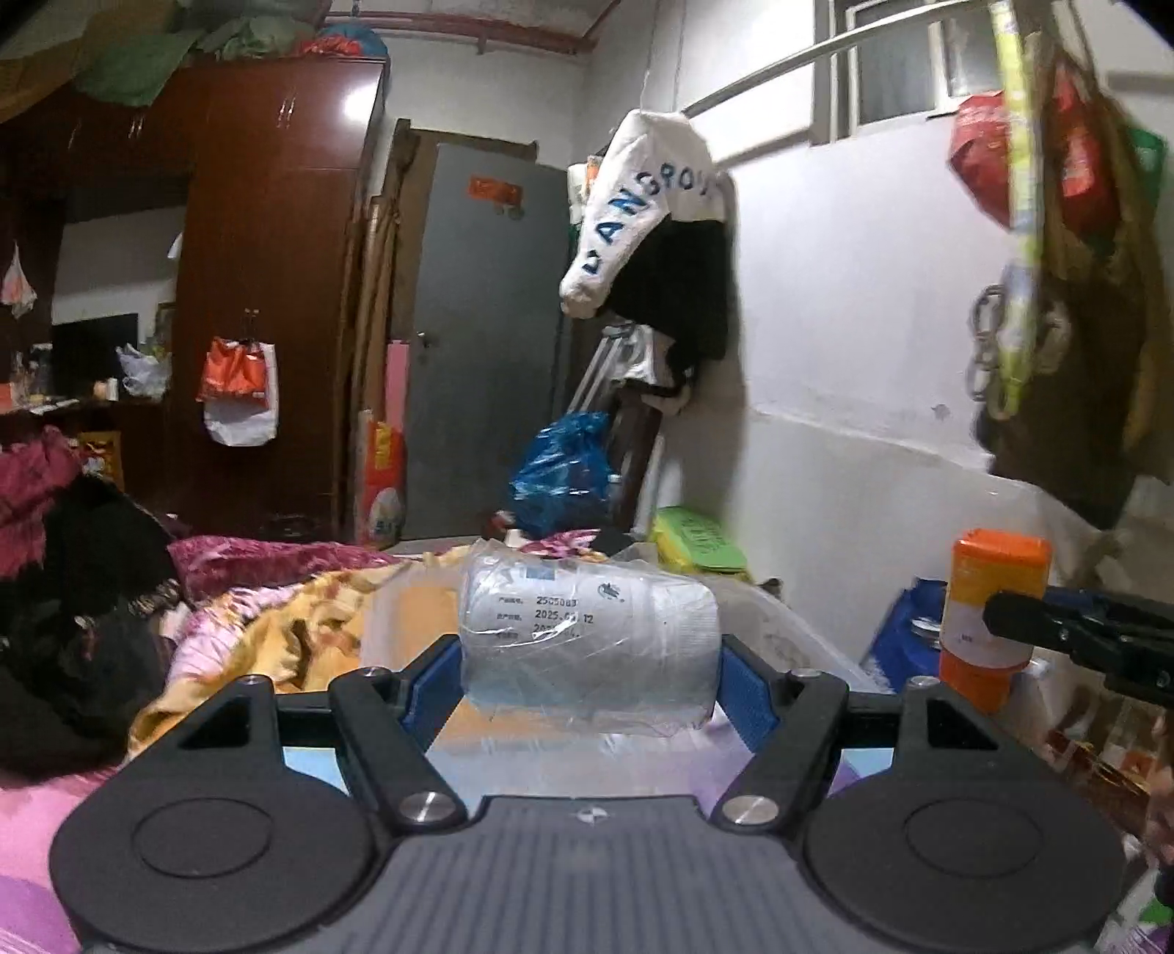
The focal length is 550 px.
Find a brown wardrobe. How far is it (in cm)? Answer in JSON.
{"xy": [271, 144], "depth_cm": 157.2}
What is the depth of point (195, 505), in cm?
192.6
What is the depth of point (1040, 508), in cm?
60.8
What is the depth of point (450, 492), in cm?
266.4
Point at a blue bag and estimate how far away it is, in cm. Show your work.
Pixel: (560, 485)
Endpoints: (512, 478), (611, 472)
Apparent span = √((611 − 512)² + (478 − 472)²) = 99 px
Actual span ≈ 30.3 cm
Depth = focal length × actual span ÷ apparent span = 550 × 30.3 ÷ 99 = 168.3 cm
